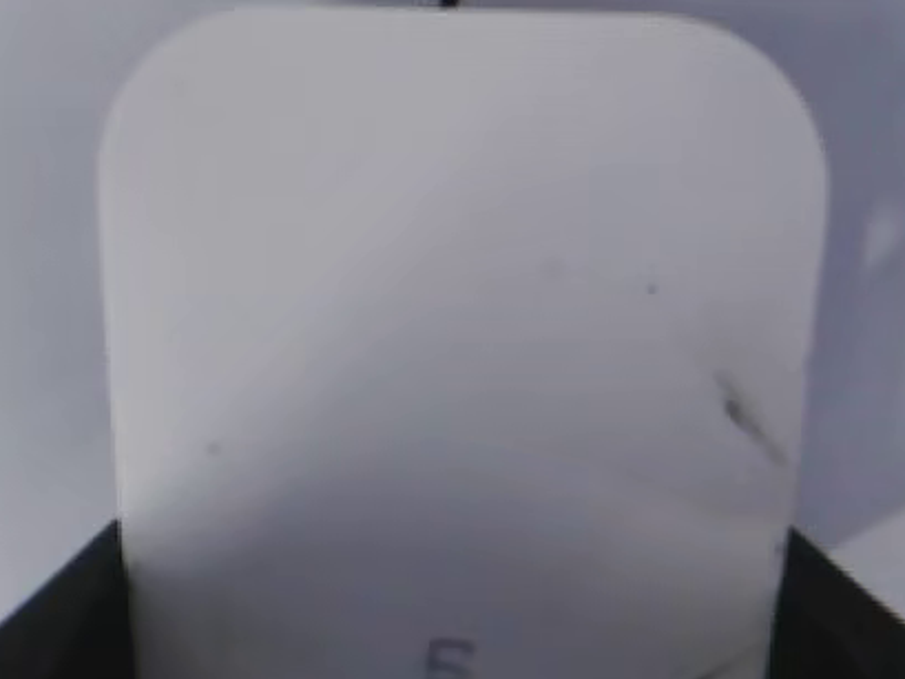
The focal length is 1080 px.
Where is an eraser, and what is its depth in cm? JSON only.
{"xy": [450, 354], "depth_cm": 9.3}
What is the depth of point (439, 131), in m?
0.089
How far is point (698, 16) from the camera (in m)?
0.104
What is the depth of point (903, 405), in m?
0.117
